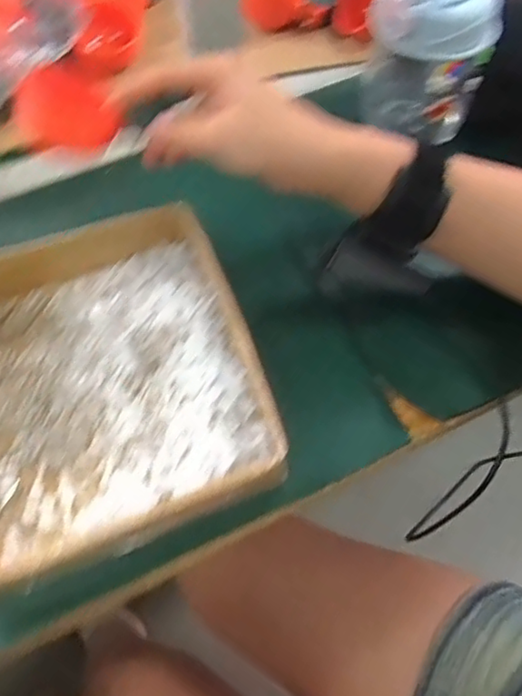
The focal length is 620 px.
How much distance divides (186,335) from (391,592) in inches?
11.48

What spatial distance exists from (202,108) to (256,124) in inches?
1.36

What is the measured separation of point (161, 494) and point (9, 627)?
0.10 metres

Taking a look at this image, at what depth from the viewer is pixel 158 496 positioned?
1.164 ft

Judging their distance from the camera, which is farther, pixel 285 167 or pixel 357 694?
pixel 357 694

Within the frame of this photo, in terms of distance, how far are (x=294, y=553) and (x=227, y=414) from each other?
0.732ft

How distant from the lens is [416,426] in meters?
0.39

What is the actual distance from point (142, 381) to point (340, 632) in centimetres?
28.4

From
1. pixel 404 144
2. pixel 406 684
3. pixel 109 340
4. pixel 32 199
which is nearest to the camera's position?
pixel 404 144

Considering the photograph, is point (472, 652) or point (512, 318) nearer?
point (512, 318)

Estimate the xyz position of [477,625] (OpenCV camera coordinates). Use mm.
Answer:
(161, 203, 504)

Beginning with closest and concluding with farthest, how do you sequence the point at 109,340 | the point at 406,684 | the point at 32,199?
1. the point at 109,340
2. the point at 32,199
3. the point at 406,684

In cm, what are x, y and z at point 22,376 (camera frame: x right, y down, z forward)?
(-14.3, 1.5, 37.5)

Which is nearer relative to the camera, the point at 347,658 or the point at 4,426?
the point at 4,426

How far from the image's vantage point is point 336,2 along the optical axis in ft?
1.78

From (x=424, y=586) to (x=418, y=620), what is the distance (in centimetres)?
2.7

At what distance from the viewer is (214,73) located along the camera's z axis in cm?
34.3

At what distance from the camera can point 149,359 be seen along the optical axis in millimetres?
399

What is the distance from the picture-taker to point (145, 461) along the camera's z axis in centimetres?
36.5

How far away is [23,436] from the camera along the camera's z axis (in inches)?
14.62

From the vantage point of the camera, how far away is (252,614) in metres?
0.54

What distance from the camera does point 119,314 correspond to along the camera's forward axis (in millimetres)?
406

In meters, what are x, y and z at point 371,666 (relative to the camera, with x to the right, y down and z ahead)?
(0.085, 0.244, 0.528)
